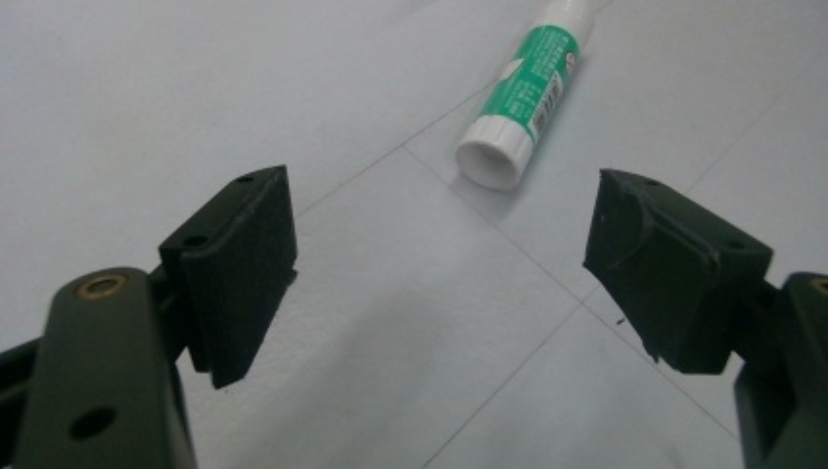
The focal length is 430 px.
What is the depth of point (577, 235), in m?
0.154
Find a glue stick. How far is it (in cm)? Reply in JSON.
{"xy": [495, 147], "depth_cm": 14.5}
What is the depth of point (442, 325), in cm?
13.9
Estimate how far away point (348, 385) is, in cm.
13.0
